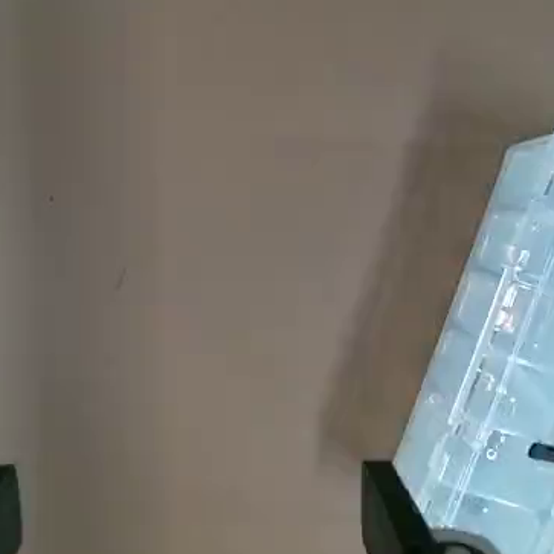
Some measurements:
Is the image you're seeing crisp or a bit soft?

A bit soft

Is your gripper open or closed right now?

Open

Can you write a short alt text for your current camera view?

A clear plastic compartment case lies at the right of a plain brownish surface, with dark gripper fingers at the bottom edge.

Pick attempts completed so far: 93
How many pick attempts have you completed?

93 pick attempts

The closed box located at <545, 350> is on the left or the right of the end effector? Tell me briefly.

Pretty sure it's right.

